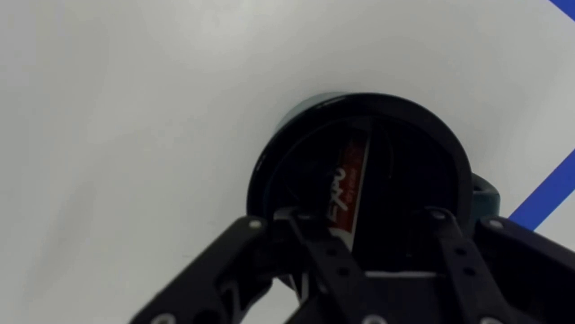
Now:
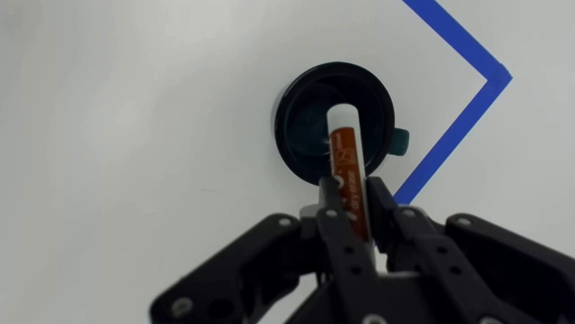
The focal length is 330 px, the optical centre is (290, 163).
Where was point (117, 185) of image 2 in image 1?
[76, 252]
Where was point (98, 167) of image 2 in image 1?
[49, 230]
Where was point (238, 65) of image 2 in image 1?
[224, 83]
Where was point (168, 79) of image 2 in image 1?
[125, 110]
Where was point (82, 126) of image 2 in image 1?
[20, 180]
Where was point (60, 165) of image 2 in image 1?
[2, 229]
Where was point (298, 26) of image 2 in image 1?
[313, 13]
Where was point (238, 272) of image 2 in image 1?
on the gripper
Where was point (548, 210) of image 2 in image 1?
out of view
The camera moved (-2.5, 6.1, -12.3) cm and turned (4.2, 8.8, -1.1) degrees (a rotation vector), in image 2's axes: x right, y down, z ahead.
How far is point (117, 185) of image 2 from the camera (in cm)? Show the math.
Same point in image 1: (76, 252)
Lens distortion: small
With the camera's turn undone = (76, 252) rotated by (-4.2, -8.8, 1.1) degrees = (-14, 286)
Parallax in x = -14 - 117 = -131 px
Pixels from centre = -14 - 290 = -304 px
Depth = (focal length * move right - pixels from centre * move ahead) / parallax = (330 * (-2.5) - (-304) * (-12.3)) / (-131) = (-825 - 3739.2) / (-131) = -4564.2 / (-131) = 34.8 cm
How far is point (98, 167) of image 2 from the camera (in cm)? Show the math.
Same point in image 1: (49, 230)
Lens distortion: small
With the camera's turn undone = (49, 230) rotated by (-4.2, -8.8, 1.1) degrees = (-47, 261)
Parallax in x = -47 - 98 = -145 px
Pixels from centre = -47 - 290 = -337 px
Depth = (focal length * move right - pixels from centre * move ahead) / parallax = (330 * (-2.5) - (-337) * (-12.3)) / (-145) = (-825 - 4145.1) / (-145) = -4970.1 / (-145) = 34.3 cm
